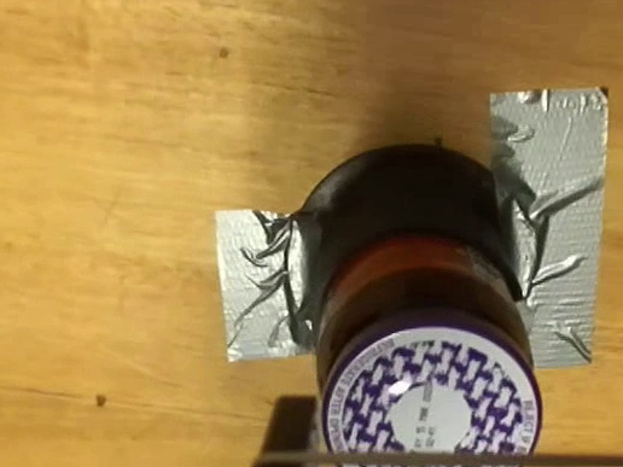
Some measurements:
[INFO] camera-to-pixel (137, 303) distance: 392 mm.
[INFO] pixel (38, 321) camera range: 397 mm.
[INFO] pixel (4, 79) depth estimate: 366 mm.
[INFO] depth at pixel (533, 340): 387 mm.
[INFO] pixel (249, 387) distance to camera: 400 mm.
